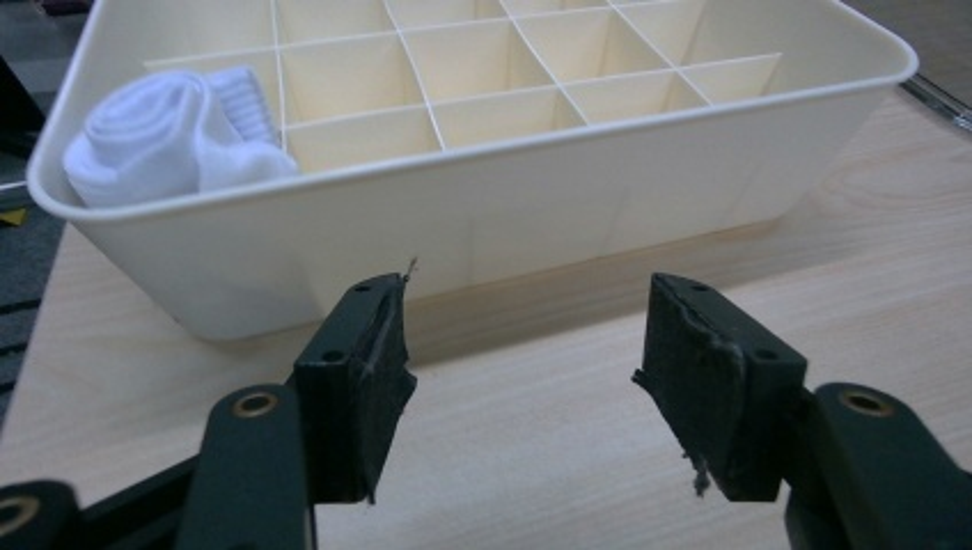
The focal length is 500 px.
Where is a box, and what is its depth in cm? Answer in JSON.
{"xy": [551, 195], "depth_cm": 16.7}
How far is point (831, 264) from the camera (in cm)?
22.0
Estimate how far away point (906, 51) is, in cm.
18.3
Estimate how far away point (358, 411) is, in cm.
7.2
